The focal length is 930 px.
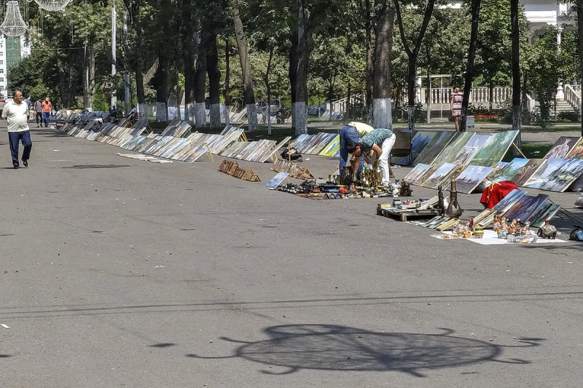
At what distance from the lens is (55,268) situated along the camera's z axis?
33.3ft

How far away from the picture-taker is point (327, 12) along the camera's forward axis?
33719 mm

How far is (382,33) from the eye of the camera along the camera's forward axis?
93.6ft

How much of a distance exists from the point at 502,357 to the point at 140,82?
2009 inches

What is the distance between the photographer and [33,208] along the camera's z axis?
16.0m

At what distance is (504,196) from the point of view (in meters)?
14.5

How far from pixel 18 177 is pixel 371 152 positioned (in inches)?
339

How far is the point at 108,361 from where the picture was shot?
6.45m

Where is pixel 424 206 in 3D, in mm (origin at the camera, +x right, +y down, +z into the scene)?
(2099, 196, 14742)

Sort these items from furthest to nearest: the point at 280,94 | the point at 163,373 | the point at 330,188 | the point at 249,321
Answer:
the point at 280,94, the point at 330,188, the point at 249,321, the point at 163,373

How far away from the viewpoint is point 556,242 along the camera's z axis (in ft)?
39.6

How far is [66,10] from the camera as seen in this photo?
73.7m

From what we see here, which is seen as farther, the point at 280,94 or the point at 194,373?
the point at 280,94

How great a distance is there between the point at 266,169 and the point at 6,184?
7.11 m

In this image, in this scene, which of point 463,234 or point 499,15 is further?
point 499,15

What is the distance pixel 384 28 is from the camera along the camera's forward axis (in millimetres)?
28422

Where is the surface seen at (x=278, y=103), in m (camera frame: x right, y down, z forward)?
(-1.09, -7.75, 79.50)

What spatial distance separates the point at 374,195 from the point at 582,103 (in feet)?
42.7

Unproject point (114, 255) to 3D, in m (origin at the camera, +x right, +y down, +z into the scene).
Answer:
(-2.11, 0.73, 11.09)

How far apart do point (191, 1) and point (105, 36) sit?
32052 millimetres

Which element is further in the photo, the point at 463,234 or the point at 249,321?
the point at 463,234

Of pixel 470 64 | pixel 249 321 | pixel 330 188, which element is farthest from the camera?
pixel 470 64

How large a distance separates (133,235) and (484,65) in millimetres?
43296
